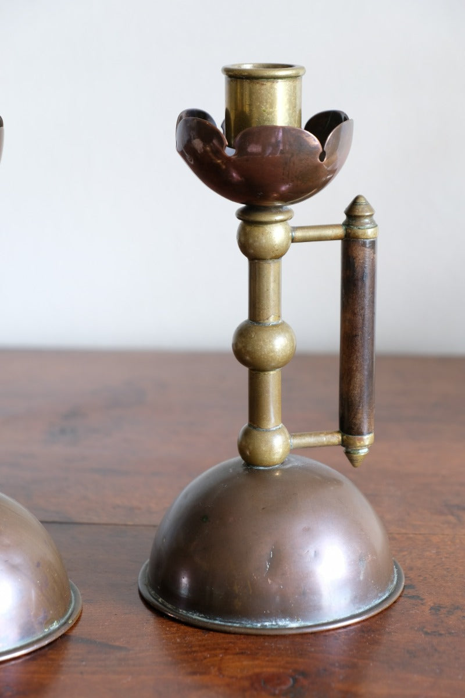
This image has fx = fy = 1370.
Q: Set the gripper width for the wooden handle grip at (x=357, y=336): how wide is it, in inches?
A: around 0.5 in
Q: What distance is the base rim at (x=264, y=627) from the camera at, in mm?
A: around 485 mm
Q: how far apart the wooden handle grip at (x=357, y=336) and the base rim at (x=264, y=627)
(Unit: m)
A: around 0.115 m
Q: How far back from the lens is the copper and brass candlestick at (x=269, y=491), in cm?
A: around 50.0 cm
